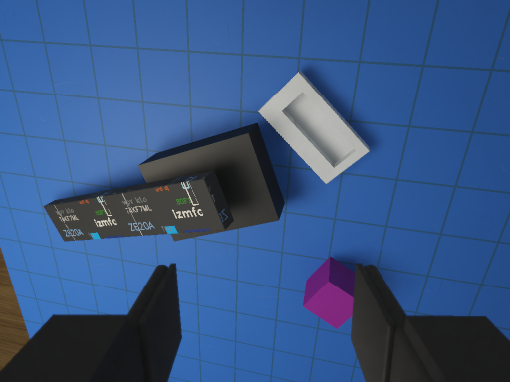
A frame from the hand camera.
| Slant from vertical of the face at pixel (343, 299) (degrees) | 90 deg |
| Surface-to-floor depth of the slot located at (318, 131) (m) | 0.009 m |
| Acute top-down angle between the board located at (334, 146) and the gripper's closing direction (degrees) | 46 deg |
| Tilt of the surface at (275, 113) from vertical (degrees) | 90 deg |
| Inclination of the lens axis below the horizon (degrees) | 62 deg |
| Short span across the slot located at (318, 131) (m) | 0.021 m |
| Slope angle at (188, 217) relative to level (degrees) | 13 deg |
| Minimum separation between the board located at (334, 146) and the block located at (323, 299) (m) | 0.076 m |
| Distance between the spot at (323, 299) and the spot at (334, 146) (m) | 0.130 m |
